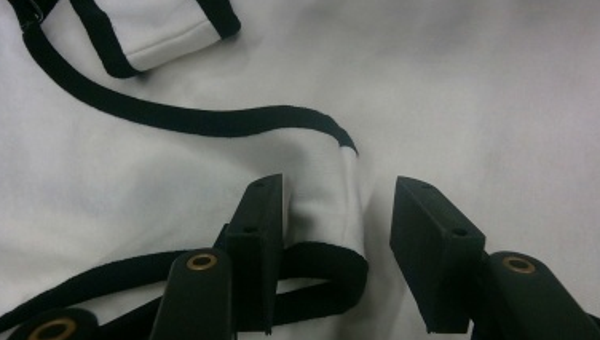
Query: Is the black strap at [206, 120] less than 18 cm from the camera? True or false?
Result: true
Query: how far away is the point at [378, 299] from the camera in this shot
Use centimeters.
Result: 10.3 cm
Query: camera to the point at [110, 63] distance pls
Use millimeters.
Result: 126 mm
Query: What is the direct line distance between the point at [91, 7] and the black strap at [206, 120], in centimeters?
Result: 8.8 cm
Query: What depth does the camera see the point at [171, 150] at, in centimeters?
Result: 11.5 cm
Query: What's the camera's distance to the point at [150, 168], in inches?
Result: 4.4 in
